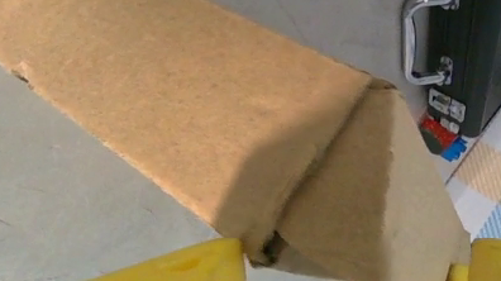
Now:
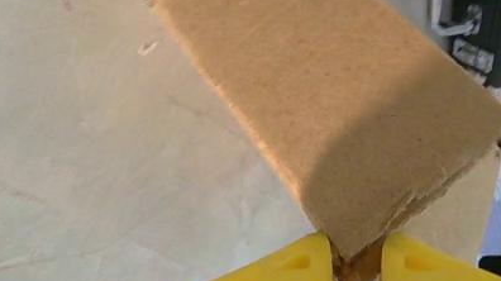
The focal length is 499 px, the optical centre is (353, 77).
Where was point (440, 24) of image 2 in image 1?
[413, 74]
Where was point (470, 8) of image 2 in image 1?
[442, 59]
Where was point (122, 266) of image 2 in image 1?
out of view
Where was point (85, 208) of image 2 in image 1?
[47, 235]
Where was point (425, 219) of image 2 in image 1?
moved
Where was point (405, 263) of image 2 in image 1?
on the gripper
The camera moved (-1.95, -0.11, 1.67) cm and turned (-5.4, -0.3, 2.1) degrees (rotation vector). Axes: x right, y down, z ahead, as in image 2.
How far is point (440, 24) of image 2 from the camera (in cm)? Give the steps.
In image 1: (413, 74)
Lens distortion: small
With the camera's turn undone = (413, 74) rotated by (5.4, 0.3, -2.1) degrees = (415, 25)
Disparity in x = 415 − 440 = -25 px
Pixels from centre = 415 − 353 = 62 px
Depth = (focal length × move right − pixels from centre × move ahead) / disparity = (499 × (-1.95) − 62 × 1.67) / (-25) = (-973.05 − 103.54) / (-25) = -1076.59 / (-25) = 43.1 cm
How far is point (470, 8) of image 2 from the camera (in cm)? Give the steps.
In image 1: (442, 59)
Lens distortion: small
With the camera's turn undone = (442, 59) rotated by (5.4, 0.3, -2.1) degrees = (444, 8)
Disparity in x = 444 − 470 = -26 px
Pixels from centre = 444 − 353 = 91 px
Depth = (focal length × move right − pixels from centre × move ahead) / disparity = (499 × (-1.95) − 91 × 1.67) / (-26) = (-973.05 − 151.97) / (-26) = -1125.02 / (-26) = 43.3 cm
